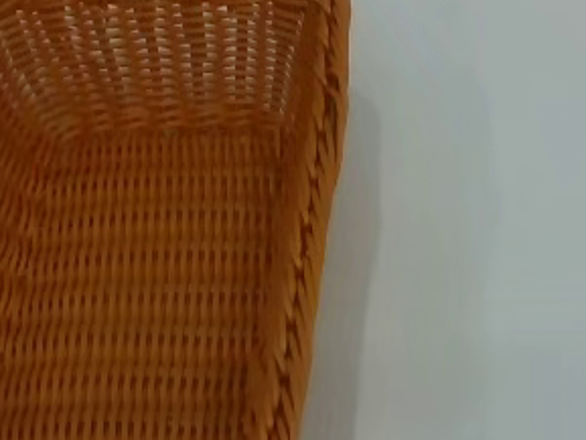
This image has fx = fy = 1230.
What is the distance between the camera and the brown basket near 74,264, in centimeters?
59.6 centimeters

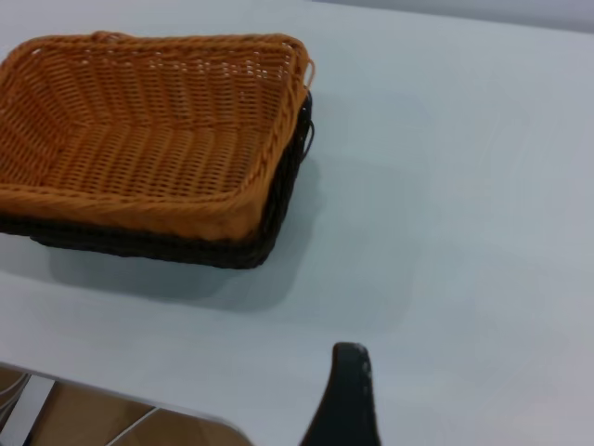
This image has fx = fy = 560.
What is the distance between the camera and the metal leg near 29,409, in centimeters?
129.8 centimeters

